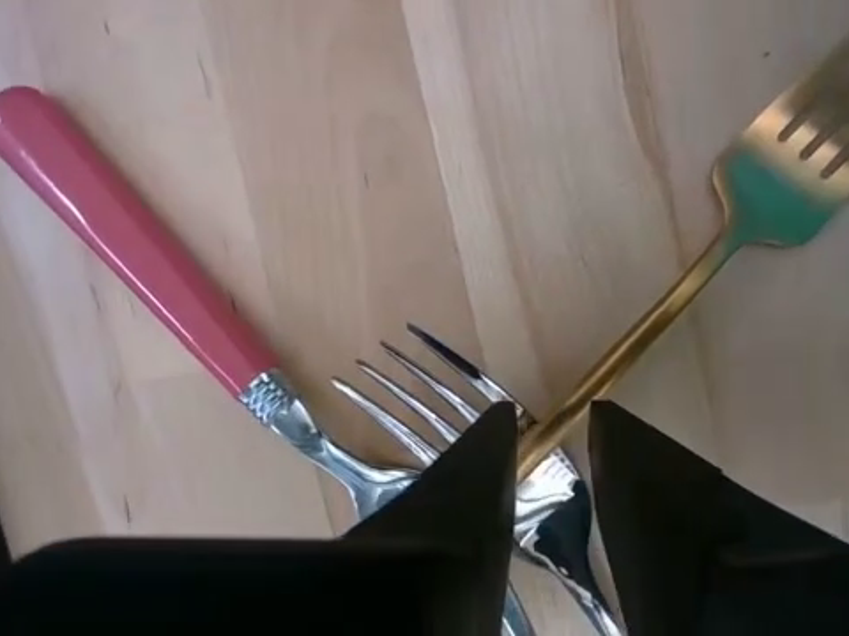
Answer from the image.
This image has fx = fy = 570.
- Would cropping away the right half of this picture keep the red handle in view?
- Yes
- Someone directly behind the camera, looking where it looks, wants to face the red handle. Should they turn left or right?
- Left
